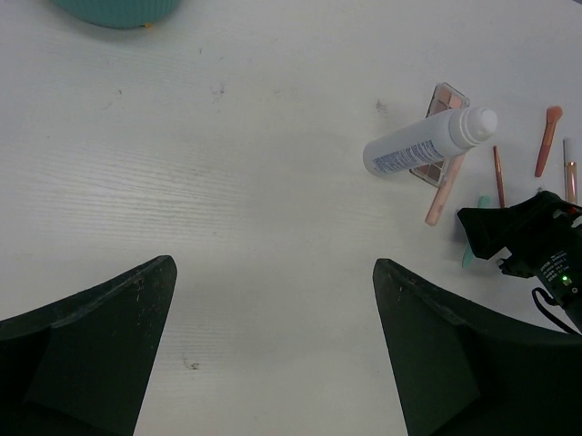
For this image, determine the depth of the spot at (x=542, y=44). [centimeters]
53.8
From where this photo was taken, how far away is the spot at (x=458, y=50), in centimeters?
47.7
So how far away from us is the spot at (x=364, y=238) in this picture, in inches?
16.3
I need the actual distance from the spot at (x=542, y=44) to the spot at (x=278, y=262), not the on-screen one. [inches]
21.0
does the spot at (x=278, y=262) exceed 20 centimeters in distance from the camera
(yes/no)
Yes
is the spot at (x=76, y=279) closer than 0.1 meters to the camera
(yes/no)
No
